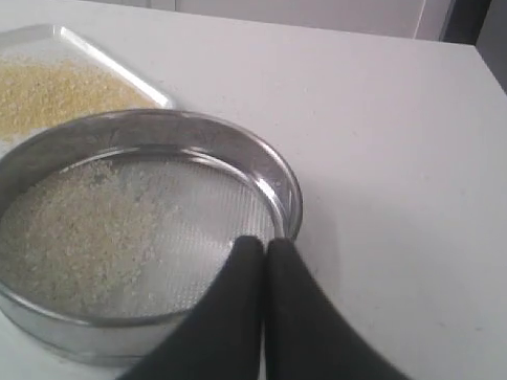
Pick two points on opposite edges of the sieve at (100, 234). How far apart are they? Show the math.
Actual span ≈ 20.4 cm
Edges: (2, 311), (239, 127)
Apparent span = √((239 − 2)² + (311 − 127)²) = 300 px
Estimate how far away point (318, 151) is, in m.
0.484
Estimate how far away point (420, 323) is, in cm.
33.8
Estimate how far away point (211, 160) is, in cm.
44.6
